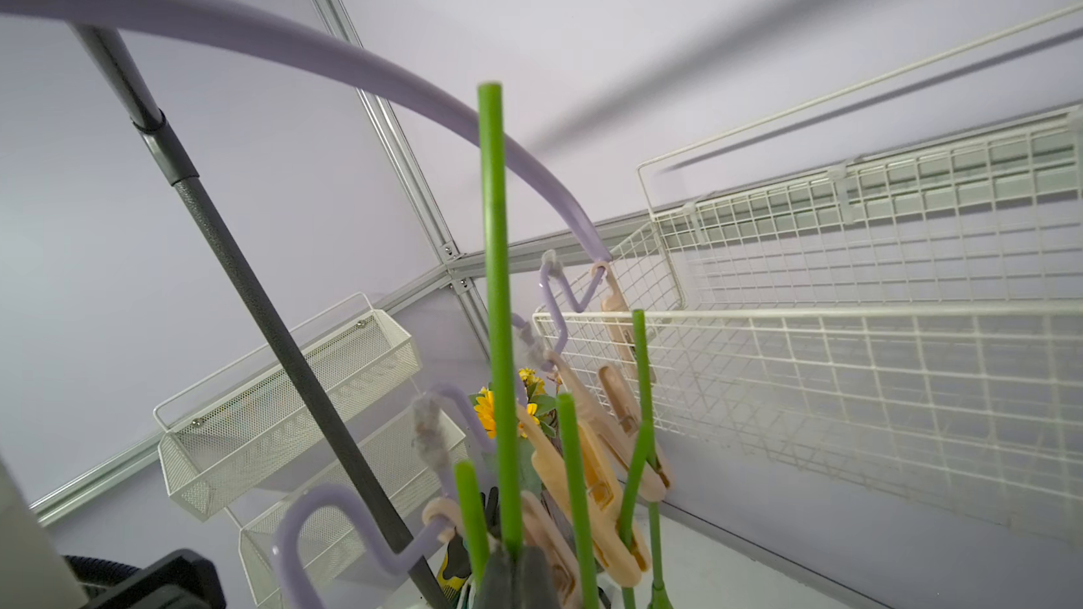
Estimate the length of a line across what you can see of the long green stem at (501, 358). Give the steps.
Physical size ≈ 8.4 cm
Opposite edges: (489, 82), (511, 552)
Size in pixels = √((511 − 489)² + (552 − 82)²) = 471 px
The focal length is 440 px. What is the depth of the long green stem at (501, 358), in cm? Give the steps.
Distance from the camera = focal length × physical size ÷ size in pixels = 440 × 8.4 ÷ 471 = 7.8 cm
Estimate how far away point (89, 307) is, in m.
0.567
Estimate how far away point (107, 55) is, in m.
0.209
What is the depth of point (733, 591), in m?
0.484
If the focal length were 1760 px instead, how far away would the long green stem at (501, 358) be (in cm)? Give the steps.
Distance from the camera = focal length × physical size ÷ size in pixels = 1760 × 8.4 ÷ 471 = 31.4 cm
